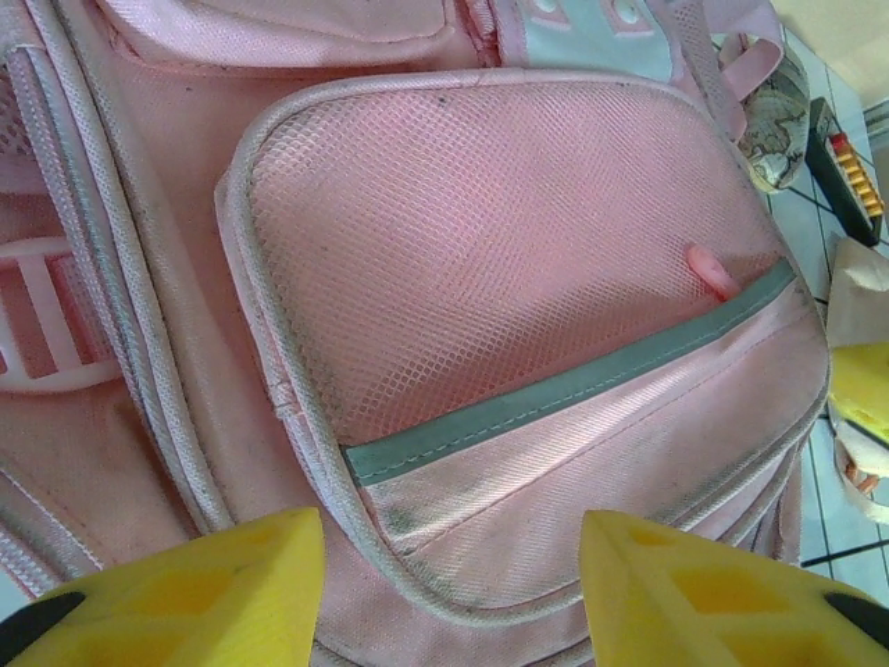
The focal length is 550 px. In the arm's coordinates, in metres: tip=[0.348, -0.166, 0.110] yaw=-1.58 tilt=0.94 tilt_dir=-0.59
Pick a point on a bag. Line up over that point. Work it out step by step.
Bag: at (470, 306)
Spot straight below the gripper: (359, 527)
Offset right in the picture ~ 0.029 m
Offset up in the picture ~ 0.056 m
Picture right, in the arm's axes = (cos(yaw), sin(yaw)) = (cos(-1.58), sin(-1.58)) = (-0.009, -1.000)
Picture up, in the arm's axes = (-sin(yaw), cos(yaw)) = (1.000, -0.009)
Move = offset right * picture right + offset up * picture up = 0.029 * (-0.009, -1.000) + 0.056 * (1.000, -0.009) = (0.056, -0.030) m
New position = tip + move = (0.348, -0.166) + (0.056, -0.030) = (0.404, -0.196) m
Distance to move = sqrt(0.056**2 + (-0.030)**2) = 0.064 m
Lined up already (within 0.02 m)? 0.064 >= 0.02, so no
